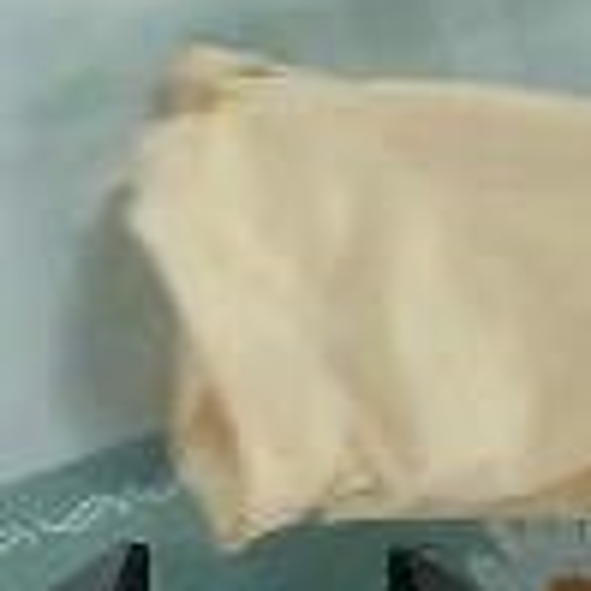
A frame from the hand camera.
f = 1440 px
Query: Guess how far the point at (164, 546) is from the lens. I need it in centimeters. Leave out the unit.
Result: 50
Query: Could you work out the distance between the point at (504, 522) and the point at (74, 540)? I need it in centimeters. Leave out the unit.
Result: 18
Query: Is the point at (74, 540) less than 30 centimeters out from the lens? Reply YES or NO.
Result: NO
